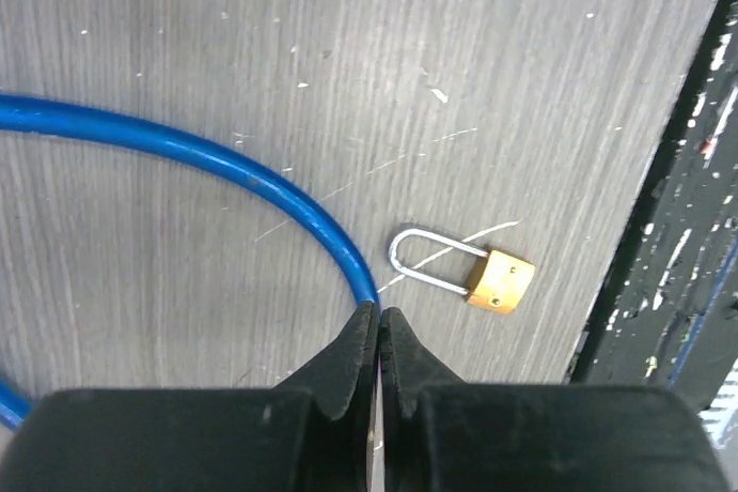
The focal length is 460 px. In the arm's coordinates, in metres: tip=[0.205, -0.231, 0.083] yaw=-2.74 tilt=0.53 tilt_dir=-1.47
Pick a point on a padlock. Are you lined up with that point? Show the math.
Padlock: pixel (501, 275)
Spot straight below the gripper: (352, 248)
Error right in the picture ≈ 0.074 m
Error up in the picture ≈ -0.020 m
Picture right, in the arm's axes = (cos(yaw), sin(yaw)) = (cos(-2.74), sin(-2.74)) = (-0.920, -0.391)
Picture up, in the arm's axes = (-sin(yaw), cos(yaw)) = (0.391, -0.920)
Move = error right × picture right + error up × picture up = 0.074 × (-0.920, -0.391) + (-0.020) × (0.391, -0.920) = (-0.076, -0.011) m
Goal = tip + move = (0.205, -0.231) + (-0.076, -0.011) = (0.129, -0.242) m
Length of the move = √((-0.076)² + (-0.011)²) = 0.077 m
Lined up (within 0.02 m)? 0.077 ≥ 0.02, so no
